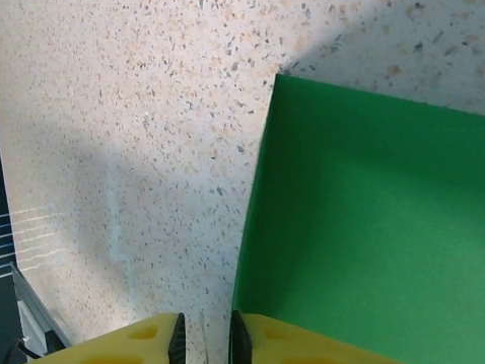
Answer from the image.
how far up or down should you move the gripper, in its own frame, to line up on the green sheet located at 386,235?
up by 0.3 cm
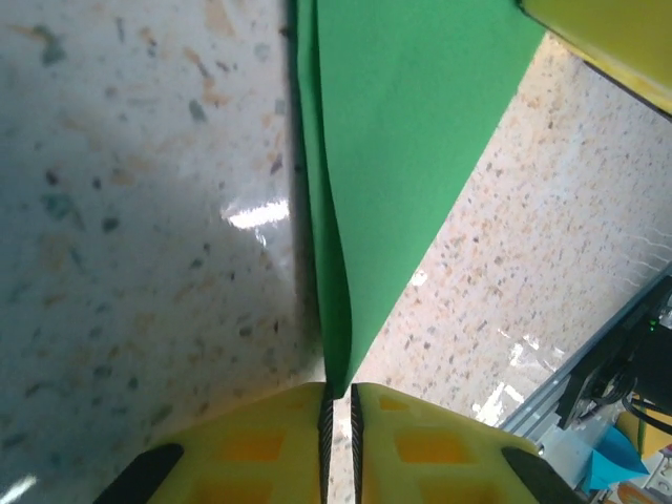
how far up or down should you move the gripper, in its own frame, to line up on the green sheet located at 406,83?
up by 6.6 cm
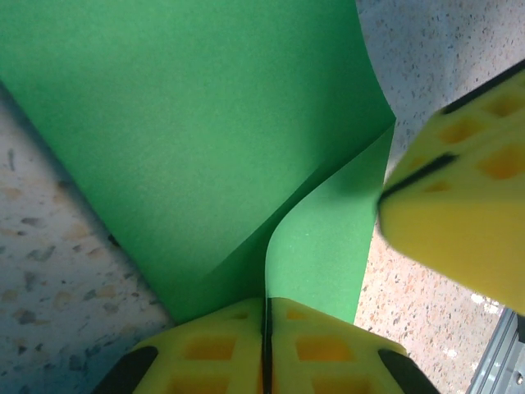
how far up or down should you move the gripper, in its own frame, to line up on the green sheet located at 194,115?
up by 5.6 cm
